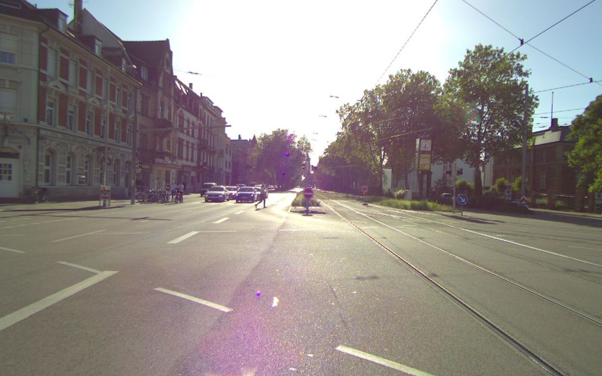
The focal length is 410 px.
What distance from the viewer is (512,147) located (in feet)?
150

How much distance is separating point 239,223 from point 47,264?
8.70 m

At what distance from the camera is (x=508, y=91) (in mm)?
41890

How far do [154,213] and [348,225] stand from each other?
31.3 feet

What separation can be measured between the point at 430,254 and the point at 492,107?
135 ft

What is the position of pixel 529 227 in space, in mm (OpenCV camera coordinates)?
(9615, 1609, 17800)

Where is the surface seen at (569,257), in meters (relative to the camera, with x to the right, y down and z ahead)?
(6.26, 1.56, 9.94)

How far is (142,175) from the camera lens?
44.9 m

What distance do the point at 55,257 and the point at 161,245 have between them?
7.60 ft

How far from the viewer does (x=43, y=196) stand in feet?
85.0

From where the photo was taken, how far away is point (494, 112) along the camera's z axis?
43.4 meters

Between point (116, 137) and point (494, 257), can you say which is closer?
point (494, 257)

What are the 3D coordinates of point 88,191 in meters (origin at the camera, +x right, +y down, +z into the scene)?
(-17.10, 0.28, 31.78)

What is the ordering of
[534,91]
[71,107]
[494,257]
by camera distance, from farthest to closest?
1. [534,91]
2. [71,107]
3. [494,257]

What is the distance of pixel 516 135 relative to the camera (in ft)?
144

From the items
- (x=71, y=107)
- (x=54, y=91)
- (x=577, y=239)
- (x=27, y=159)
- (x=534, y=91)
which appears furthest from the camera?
(x=534, y=91)

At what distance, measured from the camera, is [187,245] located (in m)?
9.32

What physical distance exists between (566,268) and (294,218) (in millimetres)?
11088

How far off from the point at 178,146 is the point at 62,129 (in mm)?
28479

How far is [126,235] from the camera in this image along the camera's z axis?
1085 centimetres

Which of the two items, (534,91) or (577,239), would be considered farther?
(534,91)

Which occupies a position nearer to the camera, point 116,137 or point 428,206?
point 428,206

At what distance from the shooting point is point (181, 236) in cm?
1076
